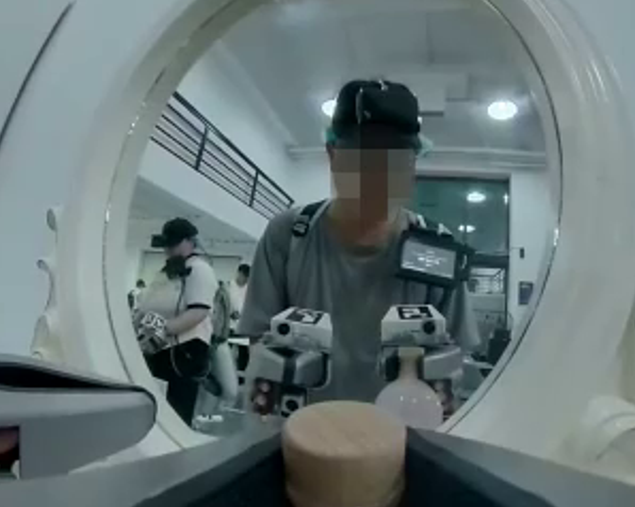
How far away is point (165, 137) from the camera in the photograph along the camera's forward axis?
396.4 cm

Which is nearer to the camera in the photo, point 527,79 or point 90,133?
point 527,79

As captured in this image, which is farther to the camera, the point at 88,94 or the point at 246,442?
the point at 88,94

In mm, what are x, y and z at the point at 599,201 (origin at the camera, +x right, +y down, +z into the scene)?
(179, -36, 161)

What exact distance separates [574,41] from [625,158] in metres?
0.11

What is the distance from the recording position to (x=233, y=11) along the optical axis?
365mm

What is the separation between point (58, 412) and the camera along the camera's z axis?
98 millimetres

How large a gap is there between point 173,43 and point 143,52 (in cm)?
4.0

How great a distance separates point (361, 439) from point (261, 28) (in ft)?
16.18

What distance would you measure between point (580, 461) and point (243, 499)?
0.19 meters

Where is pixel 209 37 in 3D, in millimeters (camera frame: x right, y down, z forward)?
(-143, -281, 371)

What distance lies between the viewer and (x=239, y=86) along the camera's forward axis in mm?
4454

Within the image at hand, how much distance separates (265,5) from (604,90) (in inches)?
15.48

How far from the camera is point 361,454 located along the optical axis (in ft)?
0.26

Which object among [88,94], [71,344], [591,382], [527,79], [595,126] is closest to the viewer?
[591,382]

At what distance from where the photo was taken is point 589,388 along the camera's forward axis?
5.44 inches

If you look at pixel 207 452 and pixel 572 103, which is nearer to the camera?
pixel 207 452

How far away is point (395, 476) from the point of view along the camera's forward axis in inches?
3.24

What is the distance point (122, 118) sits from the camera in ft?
1.17

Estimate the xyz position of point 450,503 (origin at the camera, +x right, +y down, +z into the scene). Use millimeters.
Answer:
(33, 64, 65)

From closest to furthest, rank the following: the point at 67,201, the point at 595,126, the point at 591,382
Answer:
the point at 591,382
the point at 595,126
the point at 67,201

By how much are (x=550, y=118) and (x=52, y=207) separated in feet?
1.70

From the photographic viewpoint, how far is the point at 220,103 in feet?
14.10
